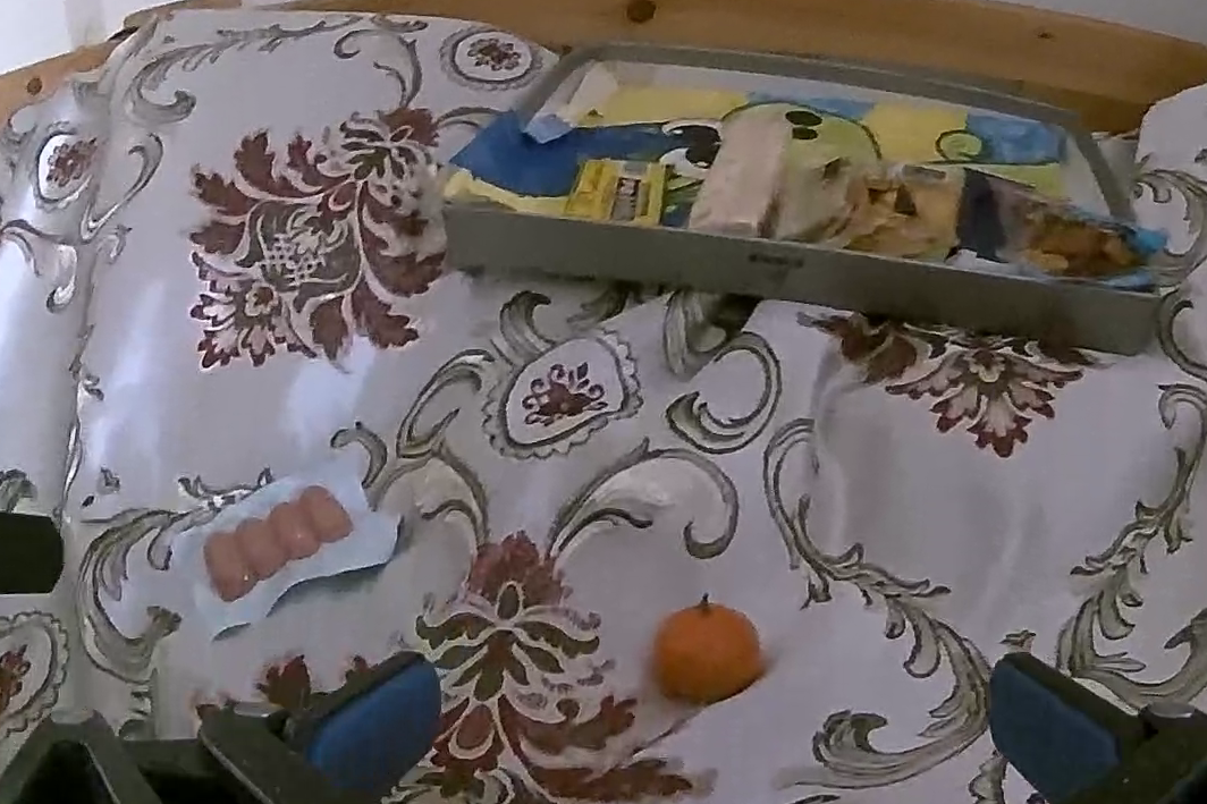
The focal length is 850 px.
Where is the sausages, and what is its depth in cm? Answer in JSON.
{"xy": [280, 546], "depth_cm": 30.6}
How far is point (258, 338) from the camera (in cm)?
36.3
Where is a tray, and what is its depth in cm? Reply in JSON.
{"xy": [796, 271], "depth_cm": 38.0}
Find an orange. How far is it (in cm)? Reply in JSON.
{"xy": [708, 651], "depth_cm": 27.8}
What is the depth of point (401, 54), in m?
0.462
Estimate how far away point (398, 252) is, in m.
0.416
